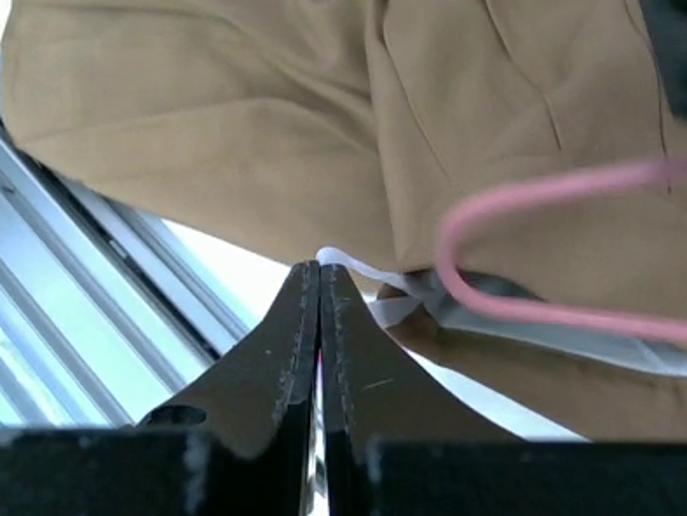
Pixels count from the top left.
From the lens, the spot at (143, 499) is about 3.6 cm away.
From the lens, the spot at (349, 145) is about 31.7 cm away.
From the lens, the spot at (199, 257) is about 31.6 cm away.
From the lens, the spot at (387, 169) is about 30.2 cm away.
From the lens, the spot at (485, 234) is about 28.9 cm away.
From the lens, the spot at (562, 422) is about 27.4 cm away.
